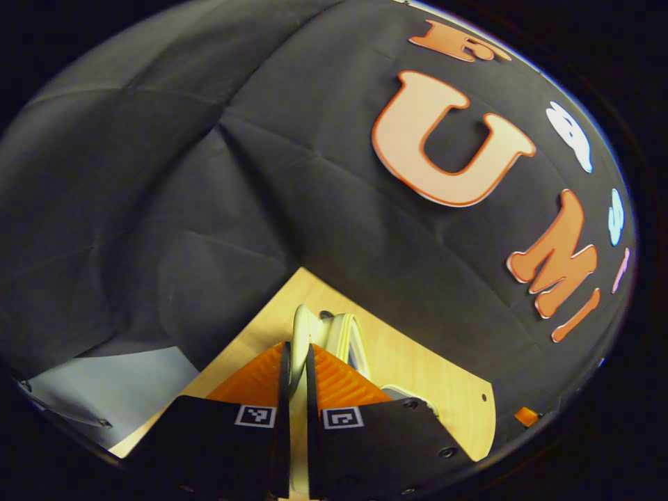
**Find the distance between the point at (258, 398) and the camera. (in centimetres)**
6.9

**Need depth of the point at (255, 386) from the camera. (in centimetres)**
7.8

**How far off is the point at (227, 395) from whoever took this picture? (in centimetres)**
6.7

